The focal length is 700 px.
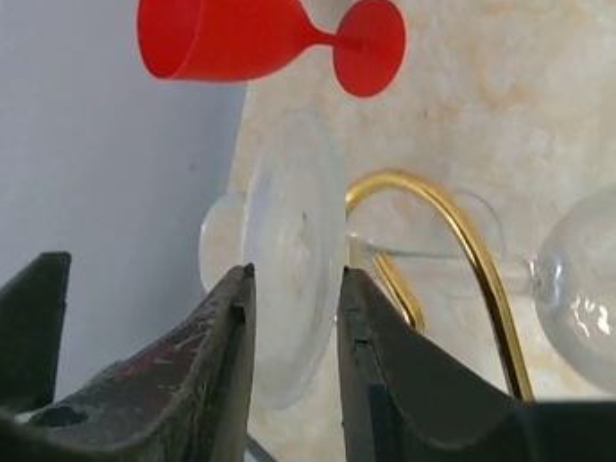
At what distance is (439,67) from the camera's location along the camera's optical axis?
1.516ft

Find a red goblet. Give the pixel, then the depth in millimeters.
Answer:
(246, 25), 403 millimeters

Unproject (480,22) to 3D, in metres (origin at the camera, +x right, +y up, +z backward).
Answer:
(0.110, 0.132, -0.436)

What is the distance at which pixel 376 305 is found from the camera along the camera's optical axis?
11.9 centimetres

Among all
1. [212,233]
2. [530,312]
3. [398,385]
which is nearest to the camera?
[398,385]

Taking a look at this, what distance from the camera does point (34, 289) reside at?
0.293m

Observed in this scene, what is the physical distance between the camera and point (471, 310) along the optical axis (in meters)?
0.448

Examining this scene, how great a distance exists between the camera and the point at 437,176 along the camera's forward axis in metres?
0.466

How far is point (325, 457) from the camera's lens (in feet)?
1.833

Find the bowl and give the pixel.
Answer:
[294, 260]

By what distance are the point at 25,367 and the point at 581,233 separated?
290mm

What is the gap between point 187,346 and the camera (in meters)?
0.100

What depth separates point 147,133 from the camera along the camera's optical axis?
657 mm

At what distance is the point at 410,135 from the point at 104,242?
33.4 cm

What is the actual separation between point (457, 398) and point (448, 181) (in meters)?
0.389

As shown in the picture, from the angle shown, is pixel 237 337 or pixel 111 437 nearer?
pixel 111 437

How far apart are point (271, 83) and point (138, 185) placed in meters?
0.169

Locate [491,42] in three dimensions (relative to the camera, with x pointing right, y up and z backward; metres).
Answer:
(0.115, 0.118, -0.431)

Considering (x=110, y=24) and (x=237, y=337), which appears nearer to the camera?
(x=237, y=337)

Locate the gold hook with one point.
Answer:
(479, 255)
